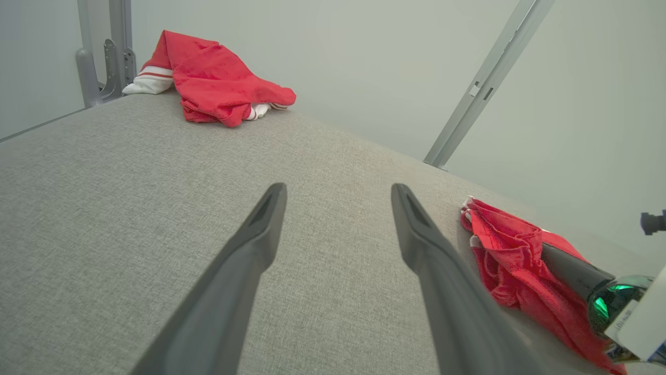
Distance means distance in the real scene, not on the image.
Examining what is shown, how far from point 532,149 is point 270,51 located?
0.807 m

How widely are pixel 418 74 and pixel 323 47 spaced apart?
10.44 inches

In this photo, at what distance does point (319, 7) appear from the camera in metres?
0.634

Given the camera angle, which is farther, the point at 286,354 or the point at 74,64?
the point at 74,64

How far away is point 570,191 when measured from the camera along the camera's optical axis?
0.802 m

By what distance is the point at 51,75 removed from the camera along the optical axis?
1.884 ft

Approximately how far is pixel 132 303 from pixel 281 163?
0.197m

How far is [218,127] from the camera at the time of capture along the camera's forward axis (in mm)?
339

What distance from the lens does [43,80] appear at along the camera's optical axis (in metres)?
0.560

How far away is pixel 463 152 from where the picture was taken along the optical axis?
79.3 cm

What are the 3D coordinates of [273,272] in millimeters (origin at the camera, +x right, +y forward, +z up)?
(-47, 210, -67)

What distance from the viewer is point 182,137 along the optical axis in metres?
0.301

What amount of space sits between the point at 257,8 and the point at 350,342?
0.772 m

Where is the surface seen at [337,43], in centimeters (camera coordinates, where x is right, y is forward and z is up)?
(1.1, 67.3, 38.2)

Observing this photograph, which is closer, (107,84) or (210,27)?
(210,27)

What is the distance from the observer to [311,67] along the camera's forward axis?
71.6 cm

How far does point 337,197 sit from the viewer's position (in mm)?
300

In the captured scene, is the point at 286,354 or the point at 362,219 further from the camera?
the point at 362,219

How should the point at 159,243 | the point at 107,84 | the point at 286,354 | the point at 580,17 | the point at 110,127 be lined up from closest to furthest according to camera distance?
the point at 286,354 < the point at 159,243 < the point at 110,127 < the point at 580,17 < the point at 107,84

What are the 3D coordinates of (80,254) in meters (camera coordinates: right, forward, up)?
(-0.176, 0.175, -0.047)

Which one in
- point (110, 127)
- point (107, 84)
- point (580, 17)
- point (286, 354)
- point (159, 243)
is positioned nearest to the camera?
point (286, 354)

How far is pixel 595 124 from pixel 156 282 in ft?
3.315

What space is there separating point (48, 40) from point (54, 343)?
0.765 m
